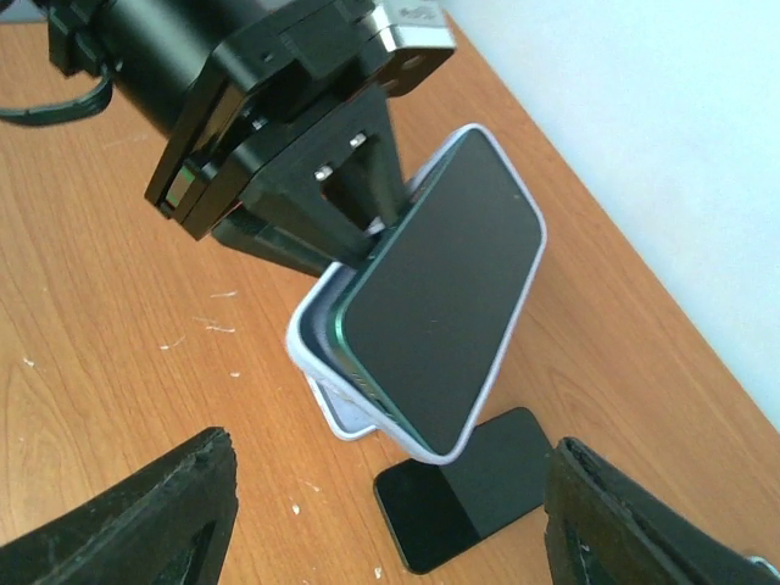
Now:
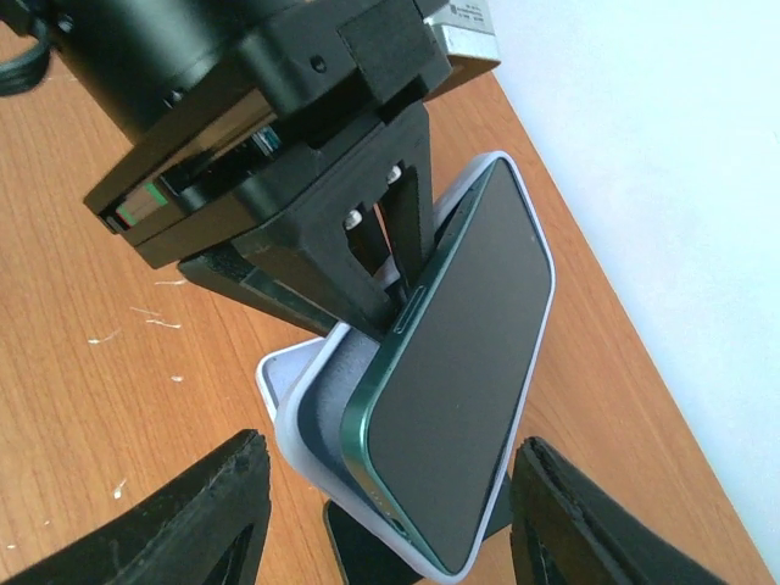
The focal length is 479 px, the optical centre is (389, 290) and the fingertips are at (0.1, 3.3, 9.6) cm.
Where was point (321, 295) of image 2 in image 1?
[310, 234]
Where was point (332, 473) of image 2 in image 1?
[331, 369]
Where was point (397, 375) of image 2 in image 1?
[370, 286]
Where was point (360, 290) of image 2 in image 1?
[339, 228]
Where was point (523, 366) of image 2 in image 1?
[510, 299]
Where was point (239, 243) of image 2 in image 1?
[243, 198]
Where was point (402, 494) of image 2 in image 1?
[382, 377]
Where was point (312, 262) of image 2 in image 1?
[293, 202]
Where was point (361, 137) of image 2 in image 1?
[324, 113]
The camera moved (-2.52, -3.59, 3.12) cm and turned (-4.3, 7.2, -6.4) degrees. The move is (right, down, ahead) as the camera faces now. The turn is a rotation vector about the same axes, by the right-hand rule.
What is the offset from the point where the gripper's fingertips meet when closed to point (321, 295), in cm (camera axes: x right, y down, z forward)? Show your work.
Match in image 1: (310, 234)
Lens distortion: small
With the camera's turn undone = (310, 234) rotated by (4.3, -7.2, 6.4) degrees = (254, 183)
Parallax in y = 183 - 295 = -112 px
Pixels from centre = 183 - 290 = -107 px
Depth = (focal length · move down - pixels from centre · move ahead) / parallax = (479 · (-3.59) - (-107) · 3.12) / (-112) = (-1719.61 - (-333.84)) / (-112) = -1385.77 / (-112) = 12.4 cm
Right of the camera = (x - centre x) · depth / focal length = (321 - 389) · 12.4 / 479 = -1.8 cm
Down from the camera = (y - centre y) · depth / focal length = (295 - 290) · 12.4 / 479 = 0.1 cm
From the fingertips = (right, down, depth) - fingertips = (-1.8, 0.1, 12.4) - (0.1, 3.3, 9.6) = (-1.9, -3.2, 2.8) cm
Between the fingers? no
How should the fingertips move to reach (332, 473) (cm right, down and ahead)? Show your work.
Match in image 1: (331, 369)
Lens distortion: small
With the camera's turn undone = (331, 369) rotated by (4.3, -7.2, 6.4) degrees = (263, 324)
Parallax in y = 324 - 473 = -149 px
Pixels from centre = 324 - 290 = 34 px
Depth = (focal length · move down - pixels from centre · move ahead) / parallax = (479 · (-3.59) - 34 · 3.12) / (-149) = (-1719.61 - 106.08) / (-149) = -1825.69 / (-149) = 12.3 cm
Right of the camera = (x - centre x) · depth / focal length = (332 - 389) · 12.3 / 479 = -1.5 cm
Down from the camera = (y - centre y) · depth / focal length = (473 - 290) · 12.3 / 479 = 4.7 cm
From the fingertips = (right, down, depth) - fingertips = (-1.5, 4.7, 12.3) - (0.1, 3.3, 9.6) = (-1.6, 1.4, 2.7) cm
Between the fingers? no
